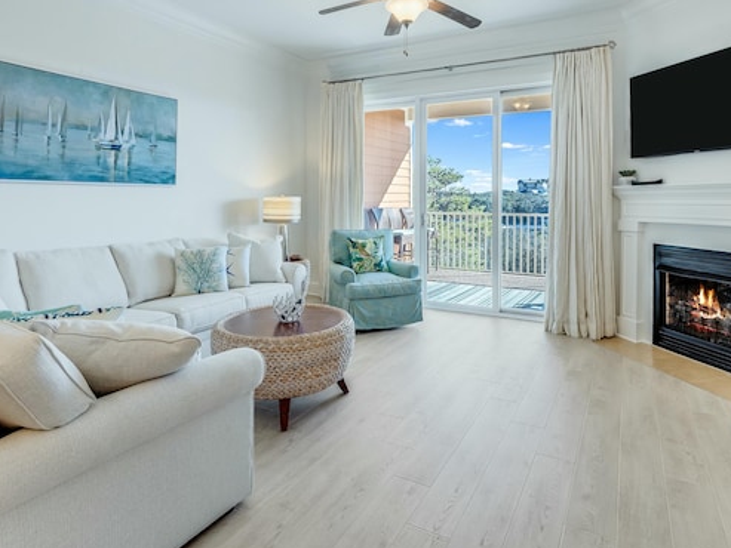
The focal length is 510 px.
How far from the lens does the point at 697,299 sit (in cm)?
384

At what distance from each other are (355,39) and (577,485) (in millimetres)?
4636

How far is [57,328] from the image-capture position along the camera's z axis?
1548 millimetres

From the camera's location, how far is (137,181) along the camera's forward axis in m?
4.27

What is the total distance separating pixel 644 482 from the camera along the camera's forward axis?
82.4 inches

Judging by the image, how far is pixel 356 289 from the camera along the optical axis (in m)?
4.58

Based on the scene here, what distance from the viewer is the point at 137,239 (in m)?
4.33

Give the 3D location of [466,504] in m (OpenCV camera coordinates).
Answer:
(0.40, 0.91, 1.98)

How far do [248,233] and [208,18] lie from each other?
6.63 feet

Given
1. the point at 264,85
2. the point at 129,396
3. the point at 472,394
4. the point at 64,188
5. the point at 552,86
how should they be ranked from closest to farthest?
the point at 129,396 → the point at 472,394 → the point at 64,188 → the point at 552,86 → the point at 264,85

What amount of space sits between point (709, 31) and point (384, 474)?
379 centimetres

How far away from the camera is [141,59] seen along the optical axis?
4281mm

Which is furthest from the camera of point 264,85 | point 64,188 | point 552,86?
point 264,85

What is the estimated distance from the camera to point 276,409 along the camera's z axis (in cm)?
301

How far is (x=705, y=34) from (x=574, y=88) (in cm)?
104

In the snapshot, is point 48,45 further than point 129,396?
Yes

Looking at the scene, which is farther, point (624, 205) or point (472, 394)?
point (624, 205)

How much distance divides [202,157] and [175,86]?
2.11 ft

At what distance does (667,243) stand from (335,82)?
3.81 metres

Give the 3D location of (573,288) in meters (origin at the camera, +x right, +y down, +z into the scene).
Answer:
(1.88, 0.13, 4.50)

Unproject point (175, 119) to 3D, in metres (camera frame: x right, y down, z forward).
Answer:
(-1.65, -1.35, 4.56)

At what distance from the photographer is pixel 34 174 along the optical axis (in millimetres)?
3596

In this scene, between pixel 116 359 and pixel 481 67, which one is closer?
pixel 116 359
